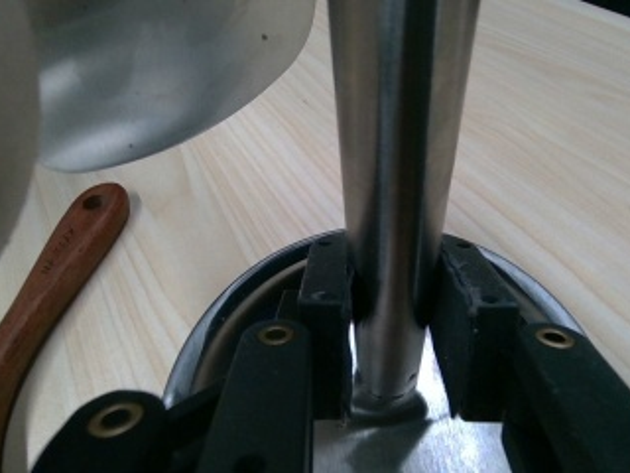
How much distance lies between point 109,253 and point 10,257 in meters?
0.045

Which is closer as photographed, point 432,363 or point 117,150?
point 117,150

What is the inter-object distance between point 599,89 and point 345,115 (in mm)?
264

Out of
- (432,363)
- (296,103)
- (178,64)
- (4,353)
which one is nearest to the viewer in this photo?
(178,64)

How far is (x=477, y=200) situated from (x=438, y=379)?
0.102 m

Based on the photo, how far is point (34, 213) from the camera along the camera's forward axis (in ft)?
0.723

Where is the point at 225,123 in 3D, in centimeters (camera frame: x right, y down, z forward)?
(-5.2, -6.6, 25.5)

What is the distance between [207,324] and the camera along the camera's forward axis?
0.166 metres

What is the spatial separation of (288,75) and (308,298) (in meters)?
0.242

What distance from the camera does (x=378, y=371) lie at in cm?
9.6

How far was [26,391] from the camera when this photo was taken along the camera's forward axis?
0.519 feet

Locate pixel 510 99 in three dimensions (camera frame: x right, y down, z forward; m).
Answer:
(0.118, -0.082, 0.248)

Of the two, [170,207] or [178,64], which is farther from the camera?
[170,207]

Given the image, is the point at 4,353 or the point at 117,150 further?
the point at 4,353

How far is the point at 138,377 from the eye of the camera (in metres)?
0.156

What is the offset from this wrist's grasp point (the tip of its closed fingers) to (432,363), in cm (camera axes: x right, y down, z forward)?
(1.9, 3.3, 1.9)

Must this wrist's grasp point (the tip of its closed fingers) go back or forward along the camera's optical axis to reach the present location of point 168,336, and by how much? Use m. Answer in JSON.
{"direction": "forward", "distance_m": 0.055}

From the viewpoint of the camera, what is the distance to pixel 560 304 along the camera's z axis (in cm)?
15.3

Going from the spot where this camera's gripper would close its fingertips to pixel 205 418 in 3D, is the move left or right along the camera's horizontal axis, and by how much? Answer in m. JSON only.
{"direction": "left", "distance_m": 0.034}

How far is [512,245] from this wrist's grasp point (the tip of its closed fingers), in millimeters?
95

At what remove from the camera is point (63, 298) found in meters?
0.177

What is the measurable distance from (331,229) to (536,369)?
5.43 inches

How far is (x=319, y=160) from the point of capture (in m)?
0.225

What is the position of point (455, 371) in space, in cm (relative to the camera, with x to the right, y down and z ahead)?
(2.6, 2.5, 7.7)

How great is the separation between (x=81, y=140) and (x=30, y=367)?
0.350 feet

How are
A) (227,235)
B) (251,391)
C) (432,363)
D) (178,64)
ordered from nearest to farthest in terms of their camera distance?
(251,391), (178,64), (432,363), (227,235)

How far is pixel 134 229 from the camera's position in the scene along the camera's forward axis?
20.5cm
